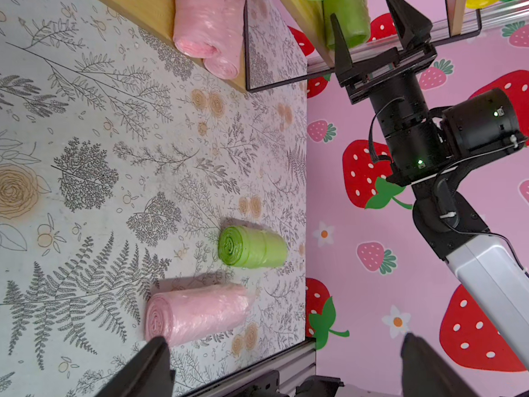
### What is the distance between the camera and the outermost pink roll at (185, 315)? Give it in cm. No need to be exact. Write numbers in words.
thirty-two centimetres

### What's the real length of the outermost pink roll at (185, 315), longest dimension? Give it in cm. No need to be exact. Write numbers in words.
thirteen centimetres

